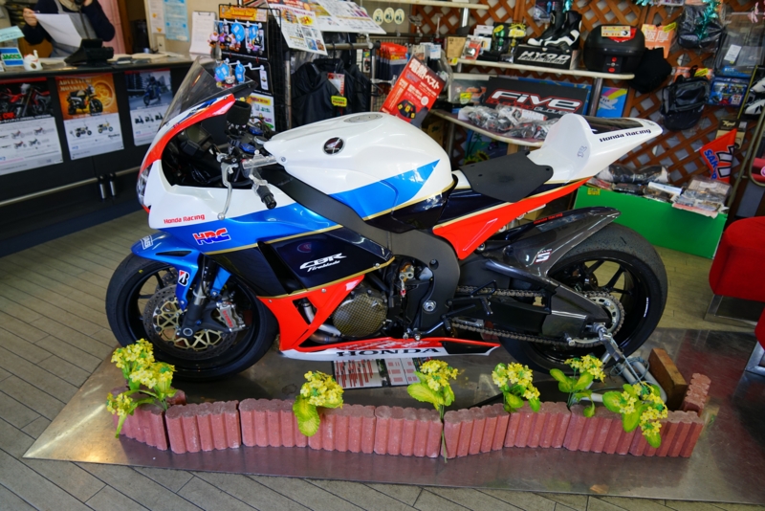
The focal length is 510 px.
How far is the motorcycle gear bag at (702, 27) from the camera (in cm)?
327.2
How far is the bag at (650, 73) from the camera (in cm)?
350.6
